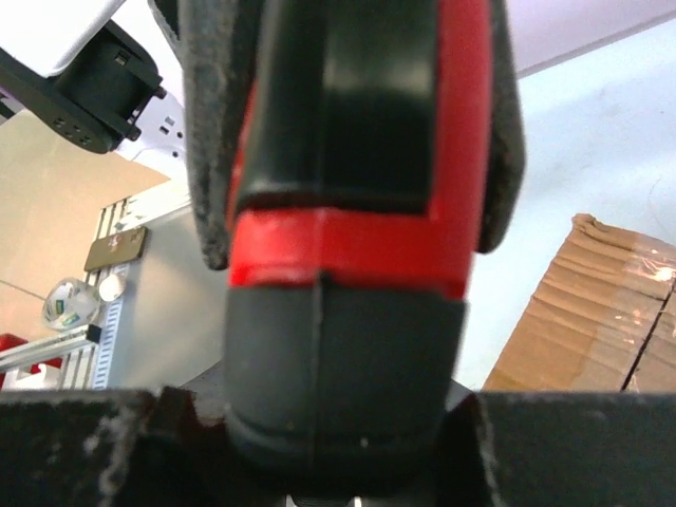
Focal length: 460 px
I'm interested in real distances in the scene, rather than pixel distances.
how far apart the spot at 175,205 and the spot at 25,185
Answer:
About 27.5 in.
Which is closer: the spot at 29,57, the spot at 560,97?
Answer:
The spot at 29,57.
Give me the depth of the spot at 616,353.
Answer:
About 10.4 in.
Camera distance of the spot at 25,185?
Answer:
About 49.0 in.
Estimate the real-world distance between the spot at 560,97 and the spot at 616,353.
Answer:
About 18.4 in.
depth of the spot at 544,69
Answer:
About 25.9 in.
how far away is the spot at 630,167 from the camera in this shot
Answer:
About 21.1 in.
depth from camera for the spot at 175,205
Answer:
About 33.7 in.
